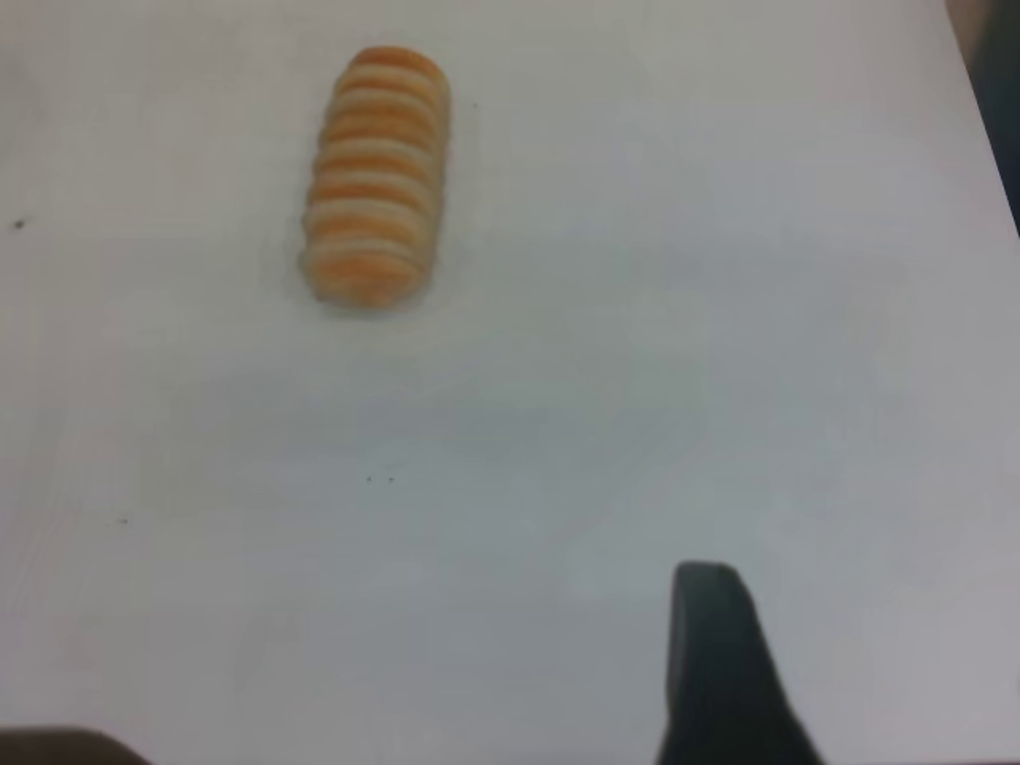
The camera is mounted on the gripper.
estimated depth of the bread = 18in
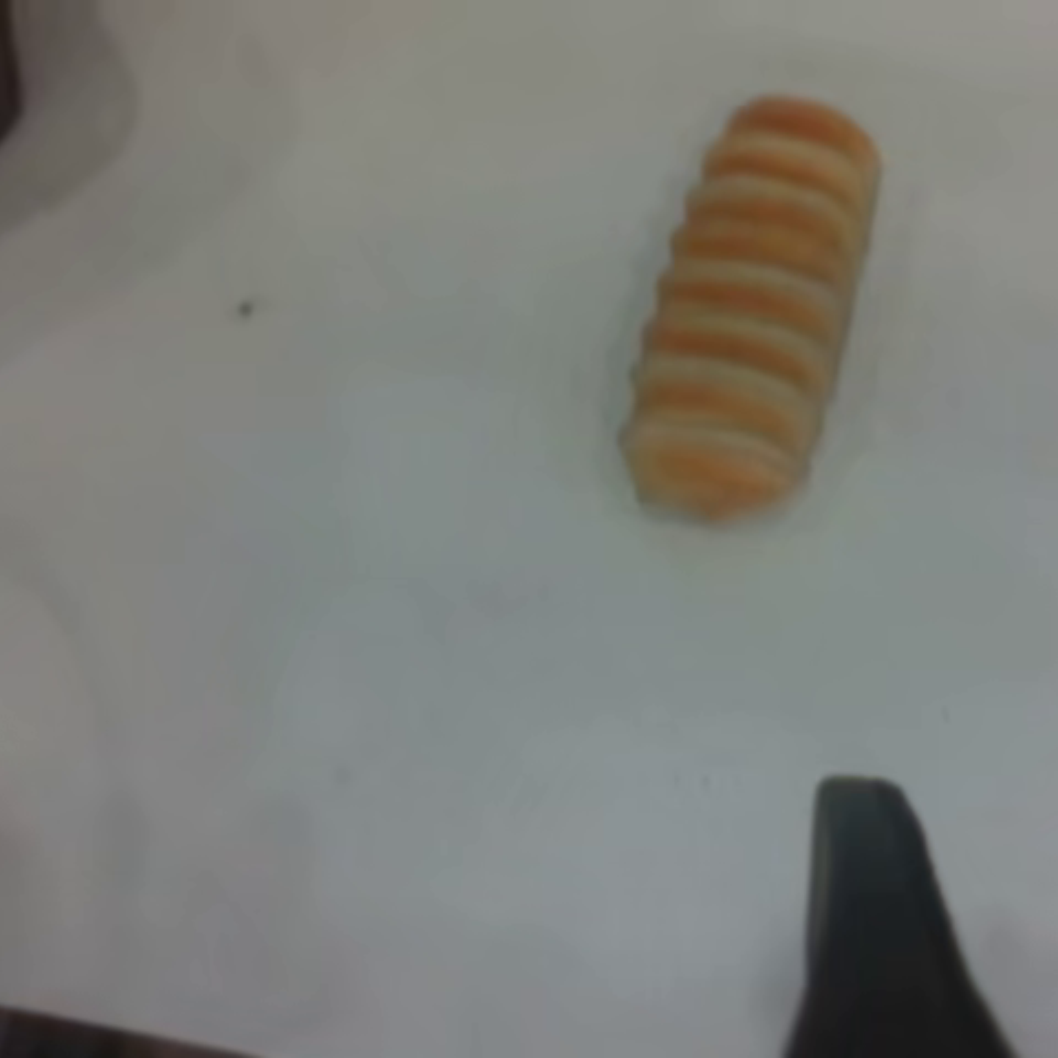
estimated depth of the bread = 17in
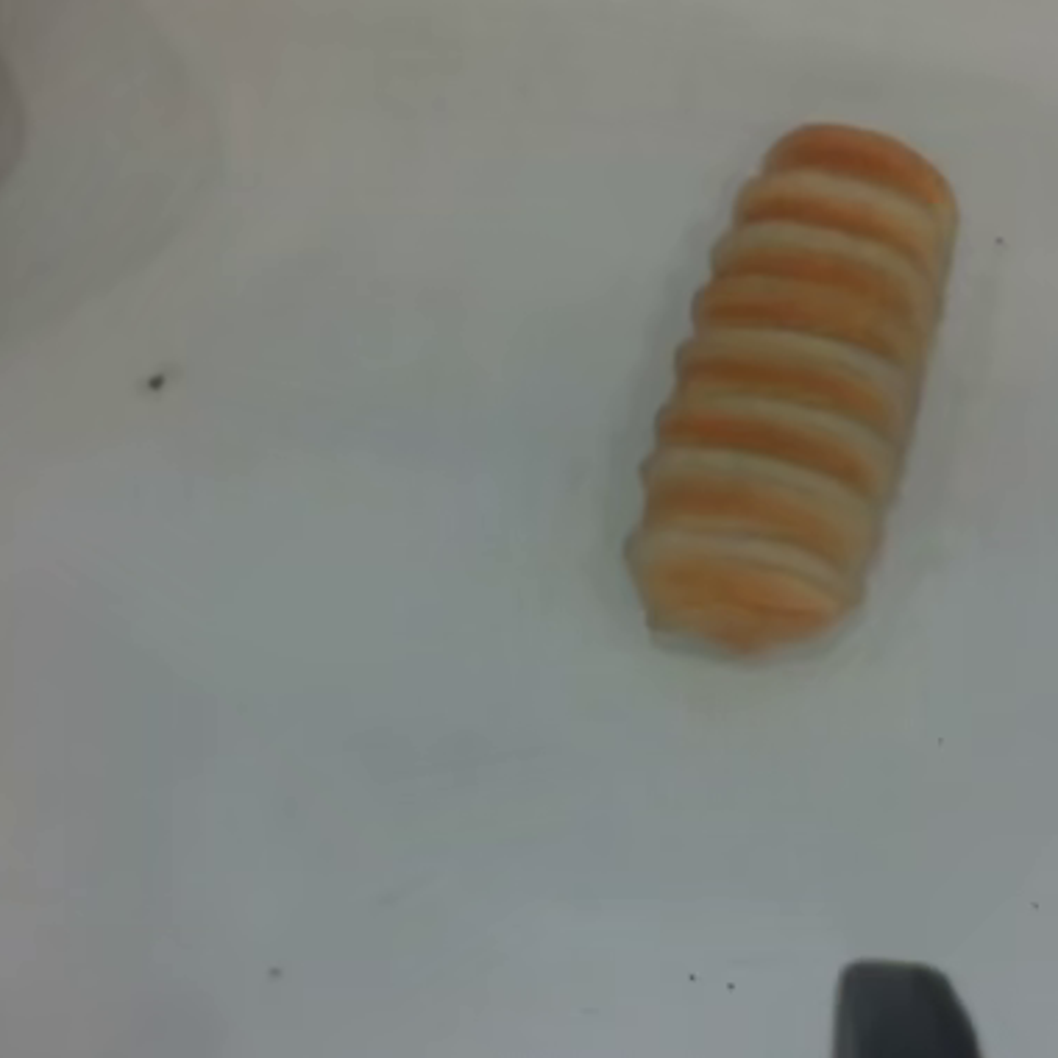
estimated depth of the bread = 17in
